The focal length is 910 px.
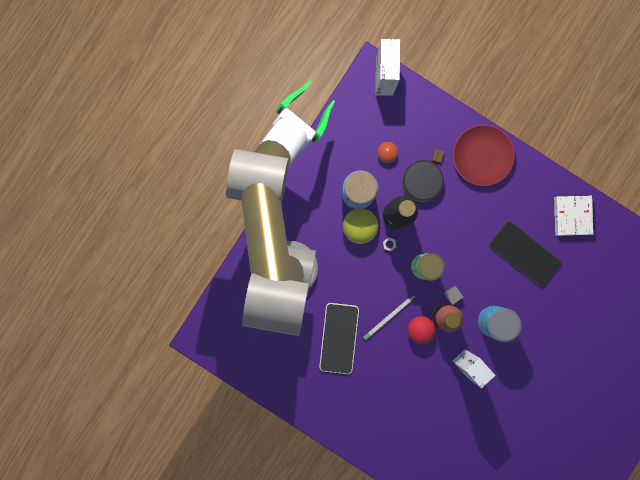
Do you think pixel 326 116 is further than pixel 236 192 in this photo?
Yes

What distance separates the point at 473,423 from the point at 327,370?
32.5 centimetres

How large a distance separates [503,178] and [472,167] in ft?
0.226

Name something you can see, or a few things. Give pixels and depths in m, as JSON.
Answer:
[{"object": "can", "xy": [428, 266], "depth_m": 1.771}, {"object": "jar", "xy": [359, 189], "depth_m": 1.772}]

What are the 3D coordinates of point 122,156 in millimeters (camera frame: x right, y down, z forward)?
(-572, -242, 2631)

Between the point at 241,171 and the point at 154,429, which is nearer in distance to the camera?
the point at 241,171

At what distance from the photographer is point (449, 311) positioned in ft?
5.894

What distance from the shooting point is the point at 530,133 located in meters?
2.632

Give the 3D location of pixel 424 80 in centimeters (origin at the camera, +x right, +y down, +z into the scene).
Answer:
(22.0, -33.6, 191.4)

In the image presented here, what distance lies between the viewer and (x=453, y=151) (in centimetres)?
188.6

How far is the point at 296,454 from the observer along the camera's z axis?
8.560 ft

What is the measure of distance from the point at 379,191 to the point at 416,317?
274mm

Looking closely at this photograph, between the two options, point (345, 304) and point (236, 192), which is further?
point (345, 304)

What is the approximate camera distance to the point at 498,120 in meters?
2.633

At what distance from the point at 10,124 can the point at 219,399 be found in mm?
1000

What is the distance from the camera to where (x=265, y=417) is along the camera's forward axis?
8.569 ft

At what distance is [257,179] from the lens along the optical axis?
1530 mm

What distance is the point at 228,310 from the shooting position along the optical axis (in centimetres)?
190.3
